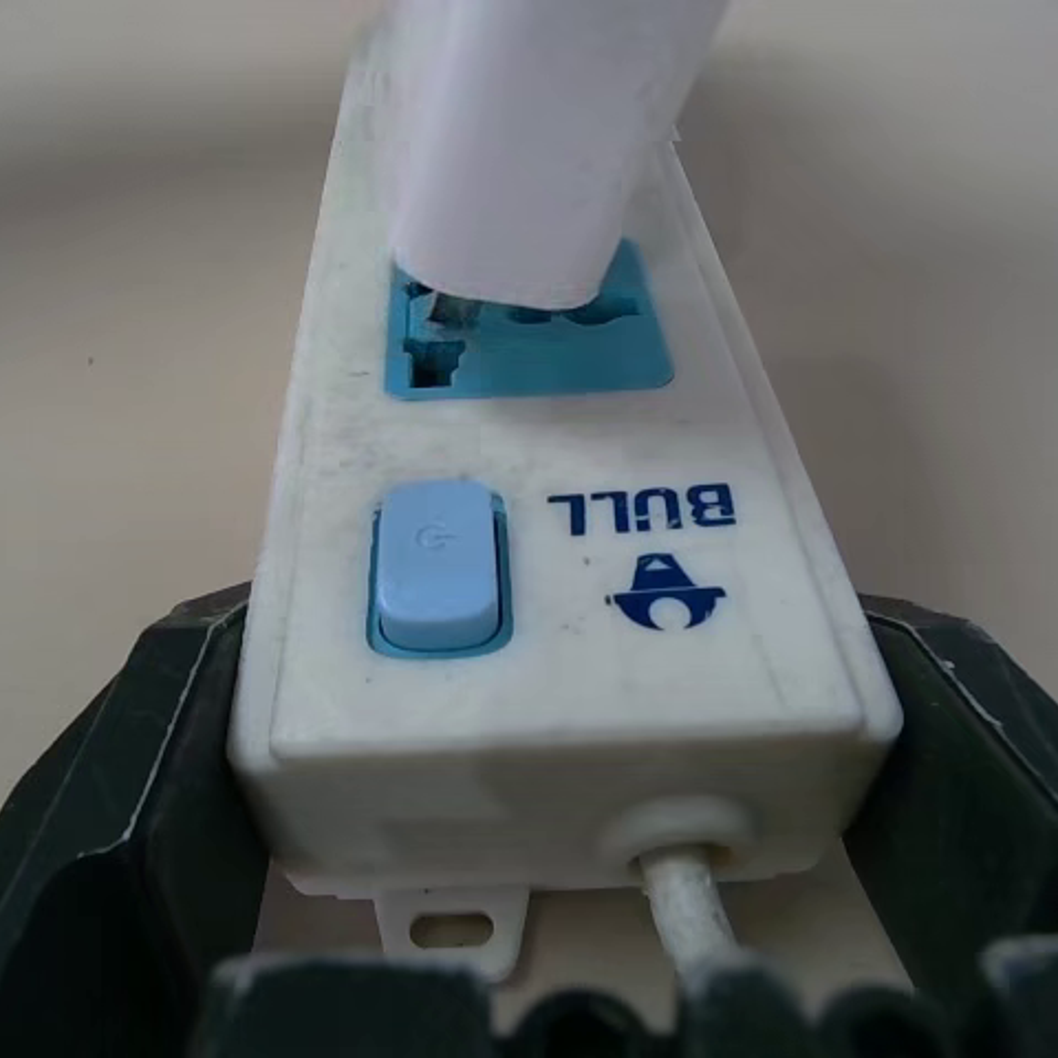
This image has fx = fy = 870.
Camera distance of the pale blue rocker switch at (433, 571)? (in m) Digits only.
0.076

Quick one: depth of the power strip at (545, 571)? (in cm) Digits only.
7.8

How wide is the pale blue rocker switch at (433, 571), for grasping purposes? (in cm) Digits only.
1.2

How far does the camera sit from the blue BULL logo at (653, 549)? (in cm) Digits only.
7.9

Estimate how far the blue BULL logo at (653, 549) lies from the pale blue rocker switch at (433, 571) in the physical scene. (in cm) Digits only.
2.0

